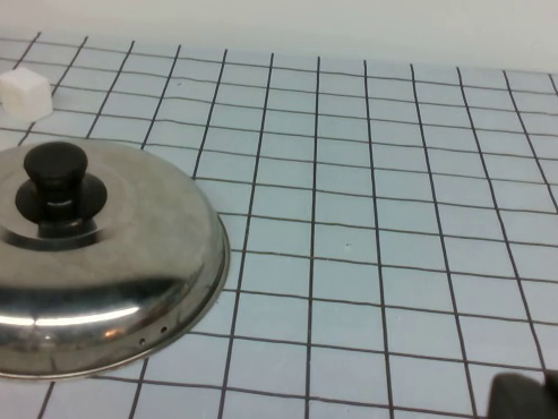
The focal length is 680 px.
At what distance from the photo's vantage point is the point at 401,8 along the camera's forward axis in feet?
2.25

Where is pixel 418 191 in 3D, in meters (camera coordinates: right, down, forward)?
(0.112, -0.014, 0.558)

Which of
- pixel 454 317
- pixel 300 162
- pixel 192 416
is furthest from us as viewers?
pixel 300 162

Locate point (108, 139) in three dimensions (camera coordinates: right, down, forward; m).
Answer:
(-0.142, -0.058, 0.574)

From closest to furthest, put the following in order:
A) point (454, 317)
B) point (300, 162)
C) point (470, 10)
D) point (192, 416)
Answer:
point (192, 416)
point (454, 317)
point (300, 162)
point (470, 10)

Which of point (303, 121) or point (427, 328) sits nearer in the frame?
point (427, 328)

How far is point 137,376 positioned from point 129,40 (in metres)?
0.42

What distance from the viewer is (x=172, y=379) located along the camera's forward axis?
15.53 inches

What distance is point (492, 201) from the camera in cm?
55.8

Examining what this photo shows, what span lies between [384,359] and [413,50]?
39.4 centimetres

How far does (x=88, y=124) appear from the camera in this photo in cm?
58.9

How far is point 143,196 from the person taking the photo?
17.65 inches

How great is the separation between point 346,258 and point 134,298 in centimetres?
16.3

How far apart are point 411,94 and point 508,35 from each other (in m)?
0.12

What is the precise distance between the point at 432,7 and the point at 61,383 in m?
0.50

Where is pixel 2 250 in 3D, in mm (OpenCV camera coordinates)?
(-159, 24, 395)

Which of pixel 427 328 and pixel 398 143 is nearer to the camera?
pixel 427 328

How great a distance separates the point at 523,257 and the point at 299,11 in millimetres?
332

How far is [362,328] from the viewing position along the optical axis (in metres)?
0.44

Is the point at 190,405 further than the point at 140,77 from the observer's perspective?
No

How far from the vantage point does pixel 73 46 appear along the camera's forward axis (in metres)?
0.69

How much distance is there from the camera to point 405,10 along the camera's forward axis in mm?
686

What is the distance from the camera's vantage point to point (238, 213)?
0.51 meters
